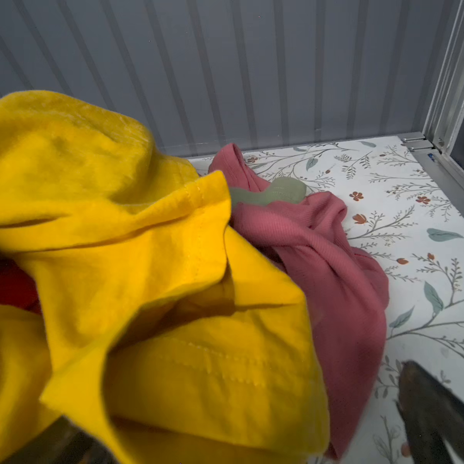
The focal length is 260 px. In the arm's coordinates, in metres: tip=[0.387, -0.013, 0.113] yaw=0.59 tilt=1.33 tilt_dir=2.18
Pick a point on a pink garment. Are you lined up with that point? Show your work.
Pink garment: at (339, 276)
Going straight down, the gripper lands at: (281, 448)
Offset right in the picture: about 0.046 m
Offset up in the picture: about 0.074 m
Picture right, in the arm's axes = (cos(yaw), sin(yaw)) = (cos(0.59), sin(0.59)) = (0.831, 0.556)
Picture up, in the arm's axes = (-sin(yaw), cos(yaw)) = (-0.556, 0.831)
Move = offset right * picture right + offset up * picture up = 0.046 * (0.831, 0.556) + 0.074 * (-0.556, 0.831) = (-0.003, 0.087) m
Goal = tip + move = (0.387, -0.013) + (-0.003, 0.087) = (0.384, 0.074) m
Distance to move = sqrt((-0.003)^2 + 0.087^2) = 0.087 m
Lined up (within 0.02 m)? 0.087 >= 0.02, so no
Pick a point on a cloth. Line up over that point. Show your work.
Cloth: at (65, 207)
Going straight down, the gripper lands at: (281, 448)
Offset right in the picture: about -0.097 m
Offset up in the picture: about 0.066 m
Picture right, in the arm's axes = (cos(yaw), sin(yaw)) = (cos(0.59), sin(0.59)) = (0.831, 0.556)
Picture up, in the arm's axes = (-sin(yaw), cos(yaw)) = (-0.556, 0.831)
Move = offset right * picture right + offset up * picture up = -0.097 * (0.831, 0.556) + 0.066 * (-0.556, 0.831) = (-0.117, 0.001) m
Goal = tip + move = (0.387, -0.013) + (-0.117, 0.001) = (0.270, -0.012) m
Distance to move = sqrt((-0.117)^2 + 0.001^2) = 0.117 m
Lined up already (within 0.02 m)? 0.117 >= 0.02, so no
